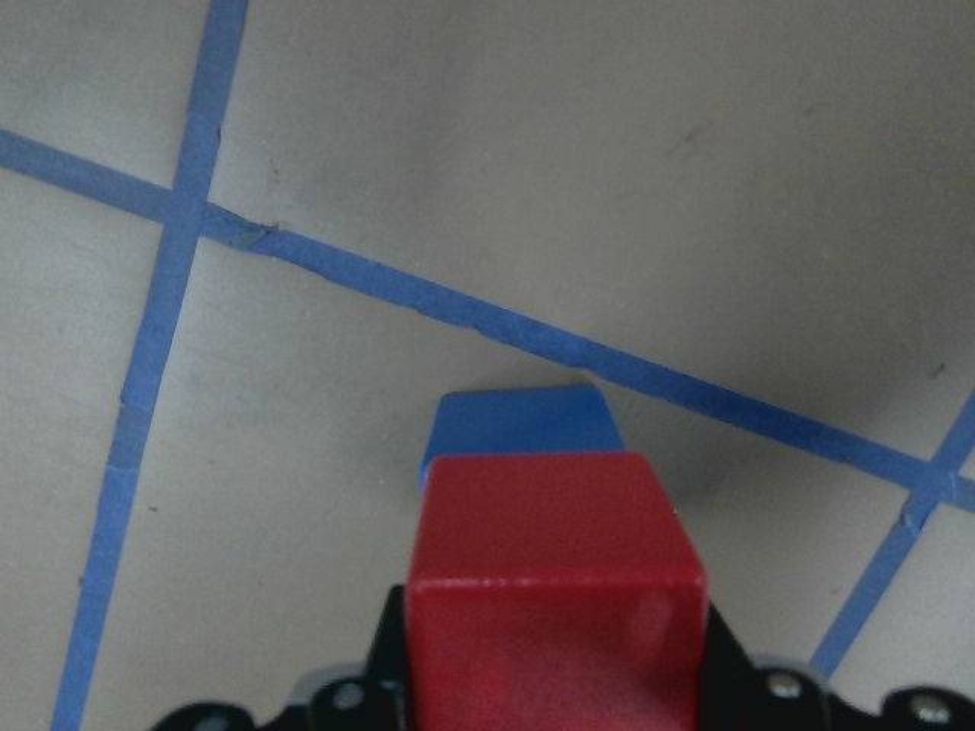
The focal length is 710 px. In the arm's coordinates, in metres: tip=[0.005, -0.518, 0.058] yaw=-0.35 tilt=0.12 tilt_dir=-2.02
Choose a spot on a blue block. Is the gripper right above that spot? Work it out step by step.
Blue block: pixel (529, 419)
Going straight down, the gripper lands at: (530, 502)
Offset right in the image ≈ -0.001 m
Offset up in the image ≈ 0.036 m
Image right, in the arm's axes = (cos(yaw), sin(yaw)) = (cos(-0.35), sin(-0.35)) = (0.939, -0.343)
Image up, in the arm's axes = (-sin(yaw), cos(yaw)) = (0.343, 0.939)
Move = offset right · image right + offset up · image up = -0.001 · (0.939, -0.343) + 0.036 · (0.343, 0.939) = (0.011, 0.034) m
New position = tip + move = (0.005, -0.518) + (0.011, 0.034) = (0.016, -0.484) m
Distance to move = √(0.011² + 0.034²) = 0.036 m
Lined up (within 0.02 m)? 0.036 ≥ 0.02, so no
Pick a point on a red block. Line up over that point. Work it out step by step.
Red block: pixel (556, 594)
Going straight down, the gripper lands at: (530, 502)
Offset right in the image ≈ 0.000 m
Offset up in the image ≈ 0.031 m (as if seen from straight overhead; perspective puts the point's pixel below the landing spot)
Image right, in the arm's axes = (cos(yaw), sin(yaw)) = (cos(-0.35), sin(-0.35)) = (0.939, -0.343)
Image up, in the arm's axes = (-sin(yaw), cos(yaw)) = (0.343, 0.939)
Move = offset right · image right + offset up · image up = 0.000 · (0.939, -0.343) + 0.031 · (0.343, 0.939) = (0.011, 0.029) m
New position = tip + move = (0.005, -0.518) + (0.011, 0.029) = (0.016, -0.489) m
Distance to move = √(0.011² + 0.029²) = 0.031 m
Lined up before the move (within 0.02 m)? 0.031 ≥ 0.02, so no
